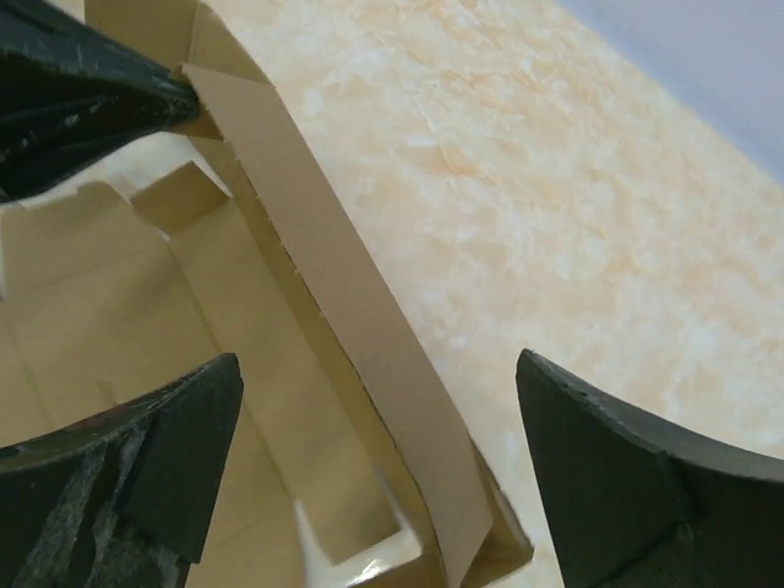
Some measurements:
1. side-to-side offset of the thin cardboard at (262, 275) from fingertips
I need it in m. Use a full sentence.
The arm's lateral step to align the jaws with the thin cardboard is 0.08 meters to the left.
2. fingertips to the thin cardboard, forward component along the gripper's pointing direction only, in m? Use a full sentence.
The forward distance from the fingertips along the gripper's axis to the thin cardboard is 0.12 meters.
